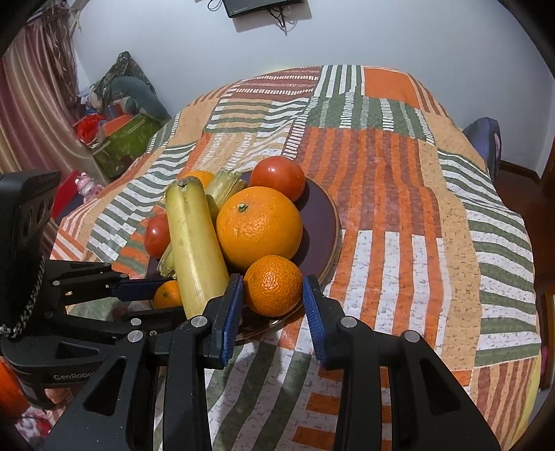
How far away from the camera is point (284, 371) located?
0.375ft

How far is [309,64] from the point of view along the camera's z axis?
0.864 meters

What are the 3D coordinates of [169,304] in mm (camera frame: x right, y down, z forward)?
(-75, 54, 138)

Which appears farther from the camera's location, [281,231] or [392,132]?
[392,132]

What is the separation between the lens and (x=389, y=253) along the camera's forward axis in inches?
5.71

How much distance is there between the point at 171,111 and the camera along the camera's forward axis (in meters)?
1.270

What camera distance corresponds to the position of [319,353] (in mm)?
70

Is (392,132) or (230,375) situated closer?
(230,375)

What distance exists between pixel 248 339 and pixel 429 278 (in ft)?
0.446

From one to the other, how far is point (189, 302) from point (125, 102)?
63.11 inches

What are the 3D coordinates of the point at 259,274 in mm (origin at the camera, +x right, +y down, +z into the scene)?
(-6, 24, 116)

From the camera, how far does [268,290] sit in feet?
0.365

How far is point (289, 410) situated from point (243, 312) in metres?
0.074

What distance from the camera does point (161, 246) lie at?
18.3 cm

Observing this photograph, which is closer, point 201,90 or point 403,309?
point 403,309

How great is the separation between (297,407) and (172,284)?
0.403ft

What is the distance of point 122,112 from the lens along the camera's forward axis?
1049mm
